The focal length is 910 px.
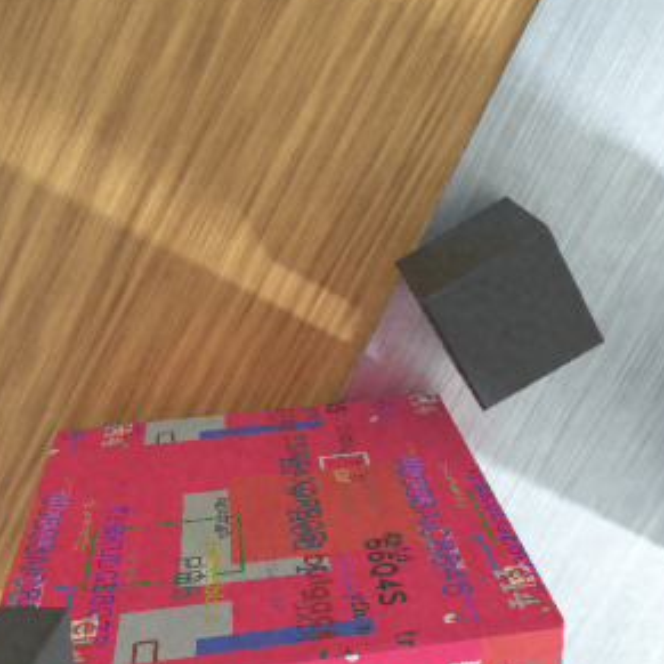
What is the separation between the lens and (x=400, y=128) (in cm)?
22.1

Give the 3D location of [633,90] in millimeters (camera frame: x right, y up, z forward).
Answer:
(73, 59, 222)

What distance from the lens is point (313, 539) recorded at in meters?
0.18

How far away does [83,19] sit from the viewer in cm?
20.4

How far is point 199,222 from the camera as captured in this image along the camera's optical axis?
223mm

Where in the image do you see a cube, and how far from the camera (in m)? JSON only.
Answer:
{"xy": [500, 300], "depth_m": 0.202}

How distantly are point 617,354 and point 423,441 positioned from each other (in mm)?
66

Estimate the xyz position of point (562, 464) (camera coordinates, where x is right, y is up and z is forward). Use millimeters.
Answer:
(65, -38, 257)

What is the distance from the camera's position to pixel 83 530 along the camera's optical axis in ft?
0.62

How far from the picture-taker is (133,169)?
217 millimetres

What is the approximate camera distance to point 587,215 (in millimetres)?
232

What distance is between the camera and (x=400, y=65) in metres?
0.22

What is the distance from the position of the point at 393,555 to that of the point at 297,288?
0.08 metres
